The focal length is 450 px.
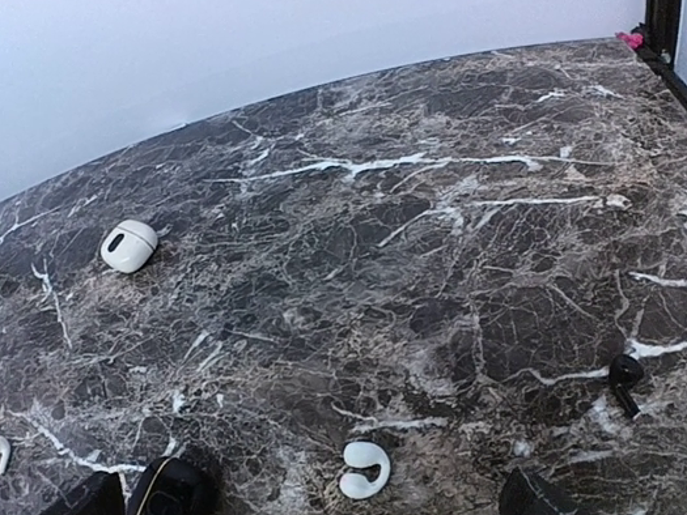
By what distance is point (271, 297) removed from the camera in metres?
0.283

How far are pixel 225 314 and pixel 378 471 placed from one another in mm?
145

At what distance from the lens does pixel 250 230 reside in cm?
32.8

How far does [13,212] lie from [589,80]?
2.336 feet

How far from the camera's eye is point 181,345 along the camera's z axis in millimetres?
279

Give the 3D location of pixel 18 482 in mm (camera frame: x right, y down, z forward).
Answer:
(-239, 166, 241)

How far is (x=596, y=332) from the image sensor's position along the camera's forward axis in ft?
0.678

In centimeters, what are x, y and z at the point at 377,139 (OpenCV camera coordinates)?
(2.8, -9.5, 35.2)

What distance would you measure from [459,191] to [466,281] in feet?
0.239

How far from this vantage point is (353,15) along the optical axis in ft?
1.333

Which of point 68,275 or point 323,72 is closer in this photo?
point 68,275

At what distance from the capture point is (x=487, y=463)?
185 millimetres

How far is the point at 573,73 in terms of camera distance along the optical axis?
34.1 cm

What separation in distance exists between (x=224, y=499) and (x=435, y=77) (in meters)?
0.373

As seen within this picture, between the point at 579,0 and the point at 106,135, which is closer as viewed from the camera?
the point at 579,0

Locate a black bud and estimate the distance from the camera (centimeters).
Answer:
(624, 374), 18.1 centimeters

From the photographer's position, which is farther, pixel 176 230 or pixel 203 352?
pixel 176 230

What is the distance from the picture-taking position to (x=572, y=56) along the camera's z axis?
0.357m
